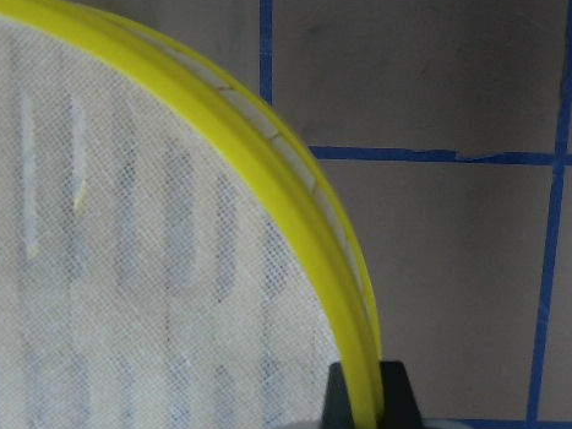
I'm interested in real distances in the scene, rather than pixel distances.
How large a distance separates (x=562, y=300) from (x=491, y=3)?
25.6cm

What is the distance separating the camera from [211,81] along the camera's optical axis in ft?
0.427

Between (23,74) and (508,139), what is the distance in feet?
1.263

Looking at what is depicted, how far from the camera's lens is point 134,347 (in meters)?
0.169

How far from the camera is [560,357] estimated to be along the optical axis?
1.595 ft

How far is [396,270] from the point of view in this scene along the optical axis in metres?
0.476

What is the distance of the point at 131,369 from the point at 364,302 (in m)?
0.078

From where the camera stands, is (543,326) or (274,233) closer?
(274,233)

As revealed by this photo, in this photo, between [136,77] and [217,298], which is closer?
[136,77]

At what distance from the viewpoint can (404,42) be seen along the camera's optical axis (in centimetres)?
43.1

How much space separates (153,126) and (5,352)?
0.084 m

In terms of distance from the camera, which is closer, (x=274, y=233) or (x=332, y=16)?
(x=274, y=233)

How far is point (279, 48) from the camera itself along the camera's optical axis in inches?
17.27

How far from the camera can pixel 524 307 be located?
1.566 feet

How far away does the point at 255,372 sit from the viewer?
0.542 ft

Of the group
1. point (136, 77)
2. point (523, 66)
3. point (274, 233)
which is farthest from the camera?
point (523, 66)

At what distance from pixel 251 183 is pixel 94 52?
0.042 metres

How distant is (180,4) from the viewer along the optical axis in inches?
17.13

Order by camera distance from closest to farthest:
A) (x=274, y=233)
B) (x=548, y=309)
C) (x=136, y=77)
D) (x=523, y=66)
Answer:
(x=136, y=77) < (x=274, y=233) < (x=523, y=66) < (x=548, y=309)

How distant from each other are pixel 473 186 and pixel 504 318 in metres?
0.119

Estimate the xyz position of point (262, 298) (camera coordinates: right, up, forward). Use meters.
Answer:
(-0.006, -0.023, 0.159)

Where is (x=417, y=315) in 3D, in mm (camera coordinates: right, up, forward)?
(113, -87, 485)

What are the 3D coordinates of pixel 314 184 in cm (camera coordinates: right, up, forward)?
(0.7, 0.7, 13.8)
